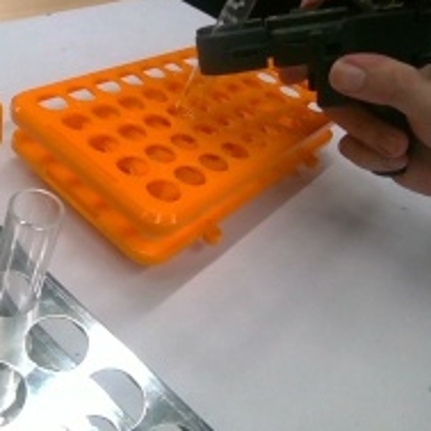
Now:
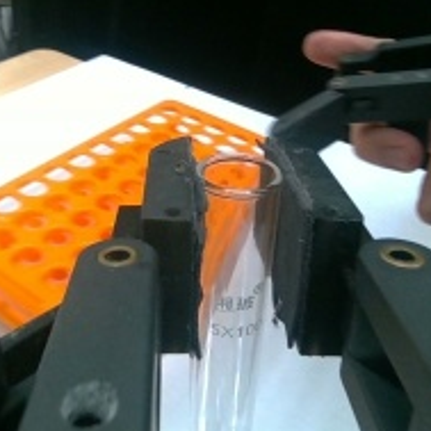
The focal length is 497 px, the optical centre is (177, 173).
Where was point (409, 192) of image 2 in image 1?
out of view
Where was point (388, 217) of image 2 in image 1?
out of view
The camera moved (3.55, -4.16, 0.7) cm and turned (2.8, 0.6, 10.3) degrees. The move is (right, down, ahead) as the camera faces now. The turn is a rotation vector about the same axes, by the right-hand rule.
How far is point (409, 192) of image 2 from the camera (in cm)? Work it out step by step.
Match in image 1: out of view, so can't triangulate
Depth by eye ≈ 45.3 cm
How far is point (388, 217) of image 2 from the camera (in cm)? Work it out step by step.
Match in image 1: out of view, so can't triangulate
Depth by eye ≈ 41.9 cm
